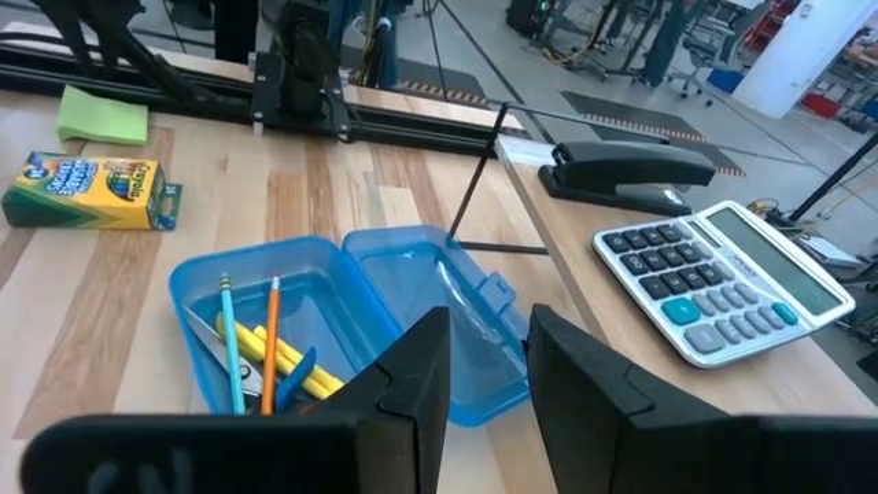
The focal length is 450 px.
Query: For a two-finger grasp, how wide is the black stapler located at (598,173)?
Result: Around 57 mm, I'd say.
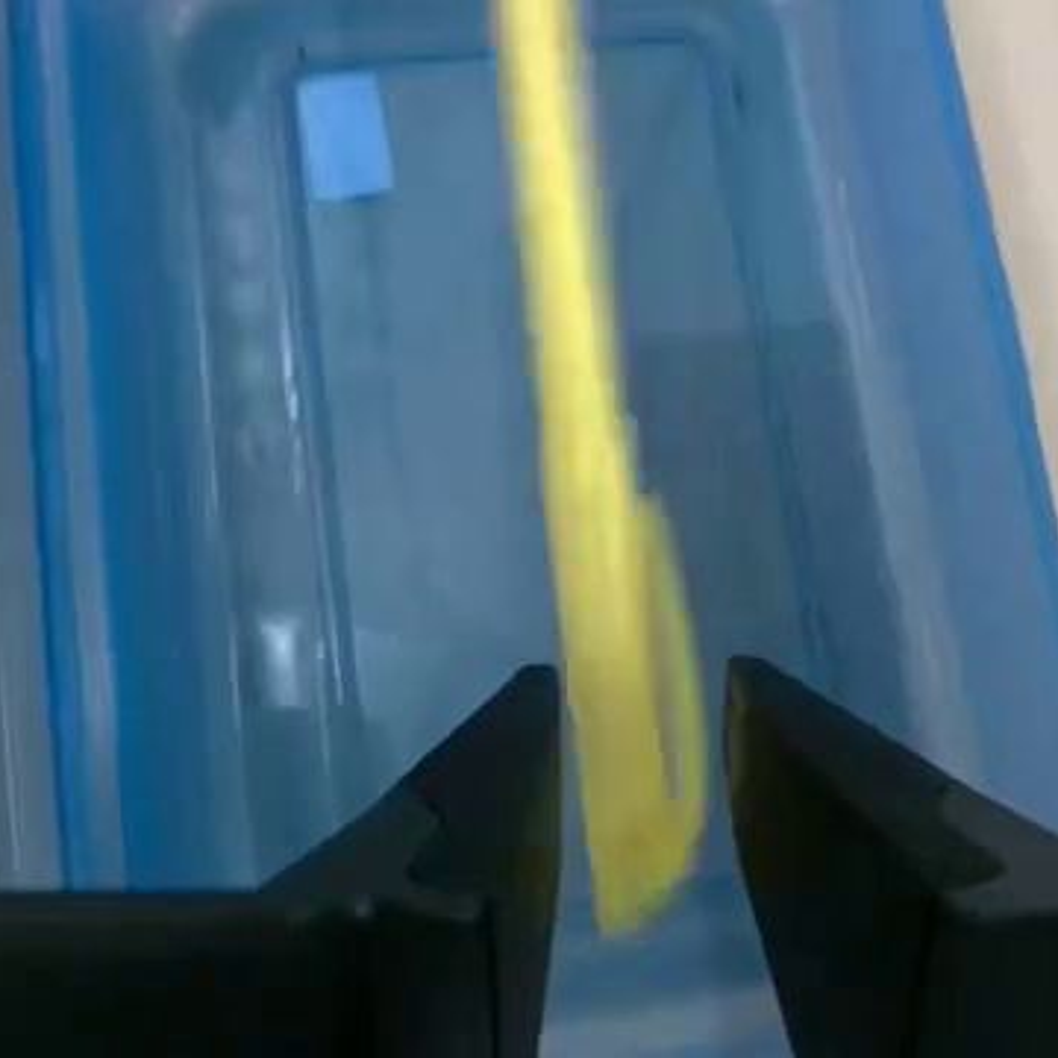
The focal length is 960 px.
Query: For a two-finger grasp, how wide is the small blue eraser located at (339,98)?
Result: Around 16 mm, I'd say.
